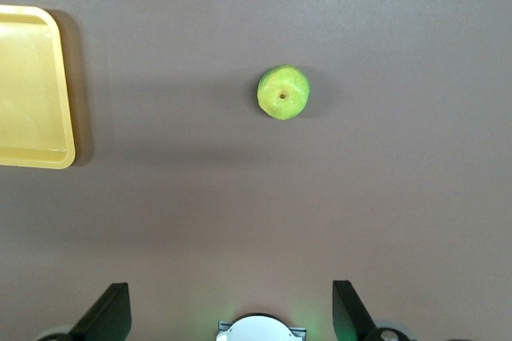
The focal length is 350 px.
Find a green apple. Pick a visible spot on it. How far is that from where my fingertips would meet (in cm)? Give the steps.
Where the fingertips would meet: at (231, 288), depth ≈ 16.4 cm
Green apple: at (284, 85), depth ≈ 48.5 cm
Forward = object depth - fingertip depth = 48.5 - 16.4 = 32.1 cm
Right of the fingertips ≈ 5.3 cm
Down from the fingertips ≈ -16.8 cm
Straight-line distance = √(forward² + right² + down²) = √(32.1² + 5.3² + (-16.8)²) = 36.6 cm
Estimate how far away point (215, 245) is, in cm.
66.9
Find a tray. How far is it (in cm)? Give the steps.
Position in the image: (19, 125)
Edges: (20, 6), (20, 166)
Apparent size = 166 - 6 = 160 px
True size ≈ 27.0 cm
Depth = focal length × true size / apparent size = 350 × 27.0 / 160 = 59.1 cm
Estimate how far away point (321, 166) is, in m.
0.59
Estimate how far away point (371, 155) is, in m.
0.58
